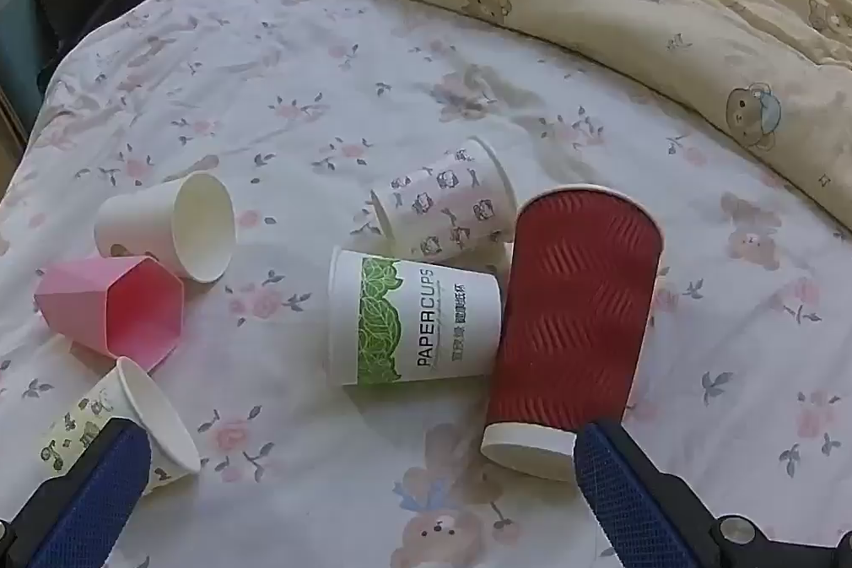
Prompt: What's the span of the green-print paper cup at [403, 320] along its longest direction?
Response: 8 centimeters.

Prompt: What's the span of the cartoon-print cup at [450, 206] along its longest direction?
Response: 8 centimeters.

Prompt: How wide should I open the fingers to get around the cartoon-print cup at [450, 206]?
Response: 5 centimeters.

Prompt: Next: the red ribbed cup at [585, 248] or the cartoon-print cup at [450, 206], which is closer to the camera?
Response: The red ribbed cup.

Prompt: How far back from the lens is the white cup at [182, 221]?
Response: 30 centimeters.

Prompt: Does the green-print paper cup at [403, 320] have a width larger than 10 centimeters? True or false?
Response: False.

